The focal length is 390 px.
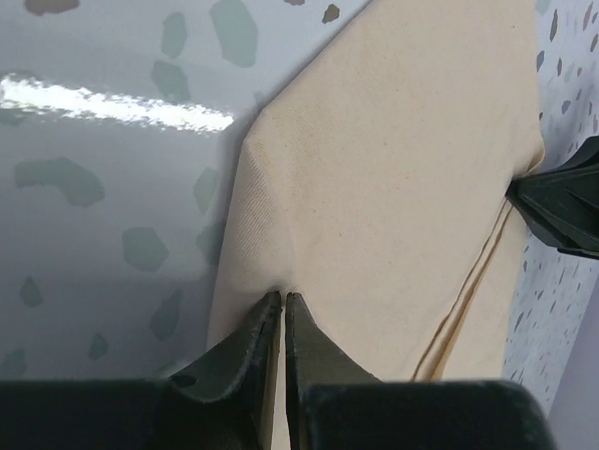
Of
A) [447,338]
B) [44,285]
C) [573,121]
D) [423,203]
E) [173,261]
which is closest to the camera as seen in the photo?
[44,285]

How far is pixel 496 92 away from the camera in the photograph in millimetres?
229

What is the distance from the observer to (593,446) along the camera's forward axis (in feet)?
2.436

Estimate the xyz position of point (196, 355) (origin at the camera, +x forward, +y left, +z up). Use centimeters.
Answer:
(13.7, 3.6, -4.6)

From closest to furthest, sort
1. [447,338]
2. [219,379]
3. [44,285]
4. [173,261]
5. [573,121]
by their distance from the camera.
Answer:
1. [219,379]
2. [44,285]
3. [173,261]
4. [447,338]
5. [573,121]

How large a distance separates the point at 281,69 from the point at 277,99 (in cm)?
1.0

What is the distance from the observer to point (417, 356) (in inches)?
9.82

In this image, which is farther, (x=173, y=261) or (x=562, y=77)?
(x=562, y=77)

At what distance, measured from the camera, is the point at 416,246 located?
0.212m

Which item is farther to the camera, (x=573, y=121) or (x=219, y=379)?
(x=573, y=121)

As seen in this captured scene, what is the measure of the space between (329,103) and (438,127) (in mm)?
81

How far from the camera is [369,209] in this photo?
0.576 feet

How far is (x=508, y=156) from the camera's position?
0.263 metres

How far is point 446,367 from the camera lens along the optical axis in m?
0.275

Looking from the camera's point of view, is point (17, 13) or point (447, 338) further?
point (447, 338)

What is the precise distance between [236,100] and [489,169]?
189 millimetres

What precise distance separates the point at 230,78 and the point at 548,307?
537 mm

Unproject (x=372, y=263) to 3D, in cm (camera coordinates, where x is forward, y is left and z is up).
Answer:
(18.8, -3.5, -1.9)

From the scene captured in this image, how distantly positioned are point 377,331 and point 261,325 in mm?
118

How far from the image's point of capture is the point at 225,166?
12.4 centimetres

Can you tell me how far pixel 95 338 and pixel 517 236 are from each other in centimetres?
31.6

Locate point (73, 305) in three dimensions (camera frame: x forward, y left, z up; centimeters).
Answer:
(10.5, 6.1, -2.2)

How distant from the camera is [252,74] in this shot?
0.122 m
